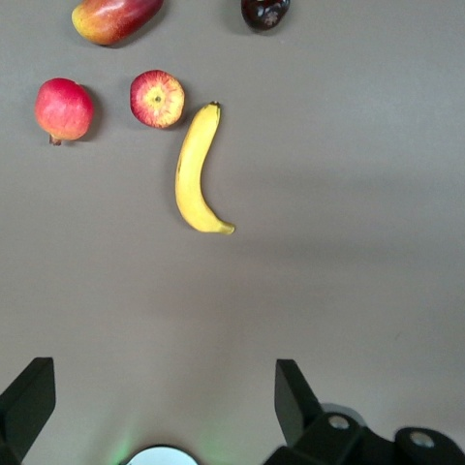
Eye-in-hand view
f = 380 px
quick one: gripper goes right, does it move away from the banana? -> No.
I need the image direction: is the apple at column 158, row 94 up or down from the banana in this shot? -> Up.
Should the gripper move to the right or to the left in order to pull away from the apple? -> Right.
